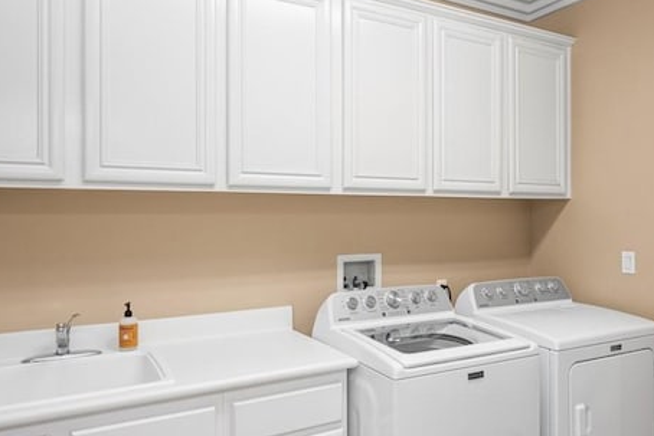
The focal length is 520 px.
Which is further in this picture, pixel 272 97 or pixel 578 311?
pixel 578 311

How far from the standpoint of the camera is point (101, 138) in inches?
71.4

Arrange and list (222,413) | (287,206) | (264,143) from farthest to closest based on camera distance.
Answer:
(287,206) > (264,143) > (222,413)

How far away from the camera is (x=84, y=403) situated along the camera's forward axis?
153 centimetres

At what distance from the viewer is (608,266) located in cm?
272

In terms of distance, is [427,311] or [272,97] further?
[427,311]

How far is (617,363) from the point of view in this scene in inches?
88.5

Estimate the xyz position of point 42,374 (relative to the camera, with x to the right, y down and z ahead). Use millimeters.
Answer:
(-1003, 555, 1908)

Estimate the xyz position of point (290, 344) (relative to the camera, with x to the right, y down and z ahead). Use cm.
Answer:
(-15, 52, 216)

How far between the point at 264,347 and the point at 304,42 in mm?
1244

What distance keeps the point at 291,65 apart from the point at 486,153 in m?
1.08

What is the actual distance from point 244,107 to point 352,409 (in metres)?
1.24

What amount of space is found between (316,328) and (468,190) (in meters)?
0.99

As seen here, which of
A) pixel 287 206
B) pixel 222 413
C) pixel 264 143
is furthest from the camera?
pixel 287 206

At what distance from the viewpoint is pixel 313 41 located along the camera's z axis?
7.05 ft

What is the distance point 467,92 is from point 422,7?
45 centimetres

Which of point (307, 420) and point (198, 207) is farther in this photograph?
point (198, 207)

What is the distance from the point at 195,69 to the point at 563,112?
201 cm

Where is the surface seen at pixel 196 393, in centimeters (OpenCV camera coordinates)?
(-41, 55, 167)

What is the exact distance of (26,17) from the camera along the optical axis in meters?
1.72

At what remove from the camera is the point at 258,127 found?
6.74ft

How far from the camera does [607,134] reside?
2696 mm

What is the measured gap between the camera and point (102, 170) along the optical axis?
182cm
